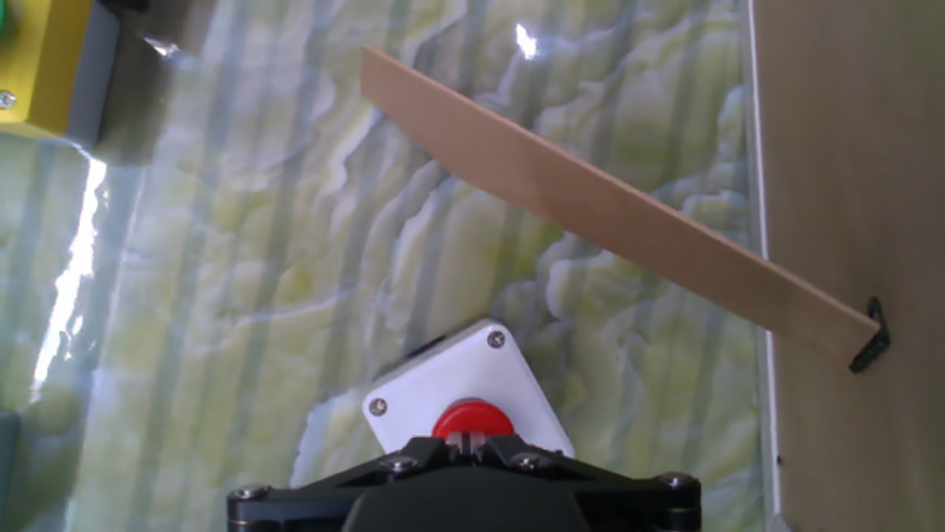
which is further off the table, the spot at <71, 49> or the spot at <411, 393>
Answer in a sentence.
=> The one that's higher is the spot at <411, 393>.
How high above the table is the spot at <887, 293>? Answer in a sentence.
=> Relative to the table, the height of the spot at <887, 293> is 15.8cm.
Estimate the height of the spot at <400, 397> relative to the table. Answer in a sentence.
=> Relative to the table, the height of the spot at <400, 397> is 6.8cm.
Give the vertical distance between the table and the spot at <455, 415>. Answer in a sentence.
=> The spot at <455, 415> is 9.3cm above the table.
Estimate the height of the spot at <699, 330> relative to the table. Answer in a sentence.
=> Measured up from the table, the spot at <699, 330> is at 0.0cm.
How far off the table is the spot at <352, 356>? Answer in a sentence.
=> Measured up from the table, the spot at <352, 356> is at 0.0cm.
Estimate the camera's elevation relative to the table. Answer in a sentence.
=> The lens's height over the table is 35.4cm.
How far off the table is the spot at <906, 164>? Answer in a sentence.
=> Measured up from the table, the spot at <906, 164> is at 17.5cm.
